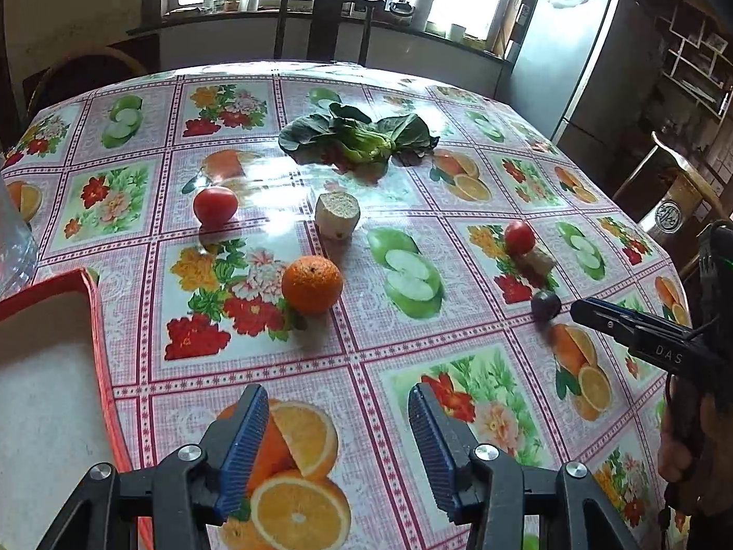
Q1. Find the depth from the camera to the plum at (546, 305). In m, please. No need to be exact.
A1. 0.22 meters

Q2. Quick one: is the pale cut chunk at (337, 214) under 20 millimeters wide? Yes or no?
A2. No

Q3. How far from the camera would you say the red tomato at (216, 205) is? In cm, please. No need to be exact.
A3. 22 centimeters

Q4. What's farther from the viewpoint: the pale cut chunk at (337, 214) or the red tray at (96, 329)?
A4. The pale cut chunk

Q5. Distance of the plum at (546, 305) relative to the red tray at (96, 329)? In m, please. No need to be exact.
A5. 0.31 meters

